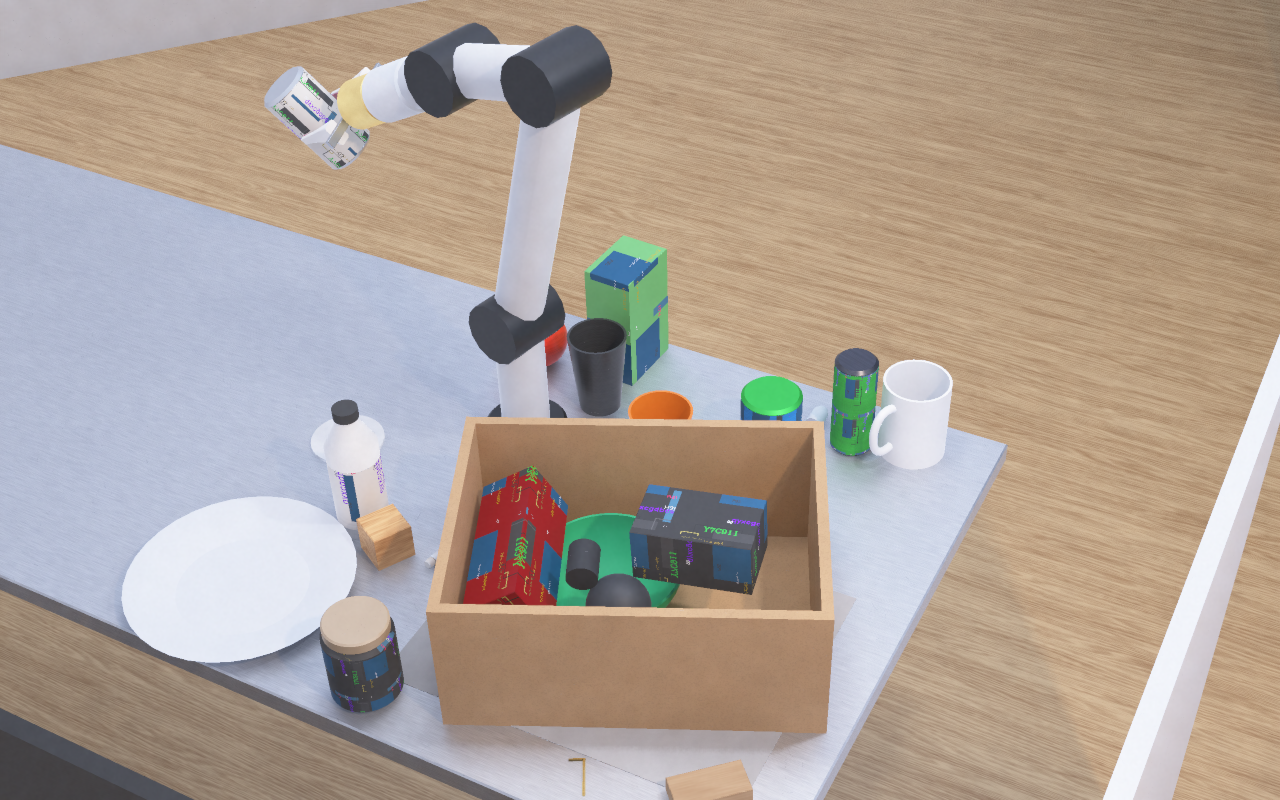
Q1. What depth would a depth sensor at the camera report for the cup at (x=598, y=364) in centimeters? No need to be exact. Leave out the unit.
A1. 205

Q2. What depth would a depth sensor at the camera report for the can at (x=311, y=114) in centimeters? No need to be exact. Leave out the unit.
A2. 200

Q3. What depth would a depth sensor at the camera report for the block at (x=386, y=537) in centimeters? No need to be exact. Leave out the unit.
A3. 189

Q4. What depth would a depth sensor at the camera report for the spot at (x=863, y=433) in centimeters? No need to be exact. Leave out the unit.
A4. 202

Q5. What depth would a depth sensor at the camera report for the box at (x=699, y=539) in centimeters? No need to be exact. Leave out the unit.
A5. 168

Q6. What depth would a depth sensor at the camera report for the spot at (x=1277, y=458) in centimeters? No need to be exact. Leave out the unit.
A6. 317

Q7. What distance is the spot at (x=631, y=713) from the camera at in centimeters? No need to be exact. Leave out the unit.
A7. 170

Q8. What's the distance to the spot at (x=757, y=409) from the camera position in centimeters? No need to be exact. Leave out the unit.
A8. 195

